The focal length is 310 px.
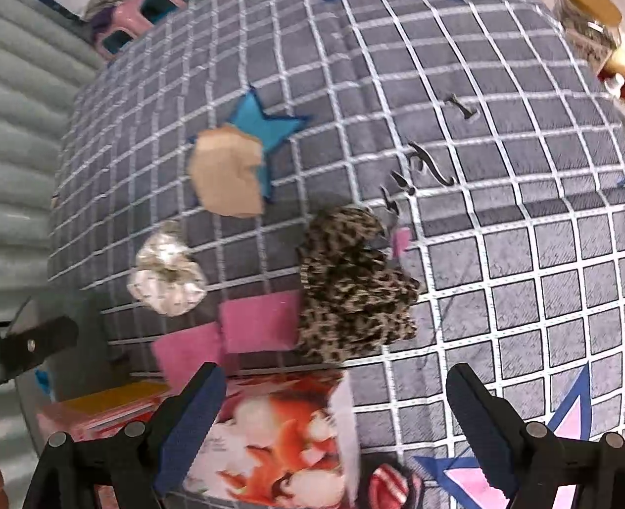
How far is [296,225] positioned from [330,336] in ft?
0.311

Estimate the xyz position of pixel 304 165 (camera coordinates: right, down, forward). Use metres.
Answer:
(-0.008, -0.075, 0.250)

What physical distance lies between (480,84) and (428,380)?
0.253m

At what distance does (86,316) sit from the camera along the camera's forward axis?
0.295 meters

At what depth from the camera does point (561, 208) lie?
0.177m

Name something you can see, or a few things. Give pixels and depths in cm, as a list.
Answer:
- printed packet (278, 444): 16.3 cm
- leopard-print scrunchie (352, 280): 18.9 cm

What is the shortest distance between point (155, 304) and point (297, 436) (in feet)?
0.517

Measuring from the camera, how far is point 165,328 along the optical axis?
281 millimetres

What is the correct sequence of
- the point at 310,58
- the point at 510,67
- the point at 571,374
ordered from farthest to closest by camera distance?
the point at 310,58
the point at 510,67
the point at 571,374

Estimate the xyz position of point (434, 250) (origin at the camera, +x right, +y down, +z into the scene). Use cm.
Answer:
(8.8, -0.4, 20.8)

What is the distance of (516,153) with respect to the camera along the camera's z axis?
195 millimetres

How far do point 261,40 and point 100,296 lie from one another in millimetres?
363

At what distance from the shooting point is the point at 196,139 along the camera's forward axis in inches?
11.59

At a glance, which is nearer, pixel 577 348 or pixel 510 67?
pixel 577 348

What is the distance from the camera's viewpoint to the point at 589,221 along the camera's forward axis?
166mm

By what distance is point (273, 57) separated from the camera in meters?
0.276

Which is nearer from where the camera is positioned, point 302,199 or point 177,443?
point 177,443

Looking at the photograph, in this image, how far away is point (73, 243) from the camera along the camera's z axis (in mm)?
358
